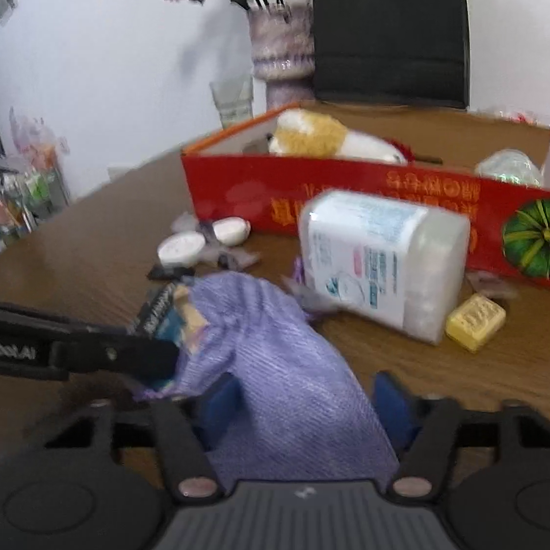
Prompt: If the image were rotated 180 degrees, which side of the knobbly lilac woven drawstring pouch would the white plastic jar be on, left or right?
Response: left

Prompt: Is it a mistake to think the white plastic jar is smaller in real life than the small yellow box located at (478, 317)?
Response: yes

Prompt: Placing ten identical items end to end, which would make the shorter row: ten of the white plastic jar or the small yellow box located at (478, 317)?
Response: the small yellow box

Prompt: If the photo were rotated 180 degrees, would the knobbly lilac woven drawstring pouch be to the right or left of the white plastic jar?
Response: right

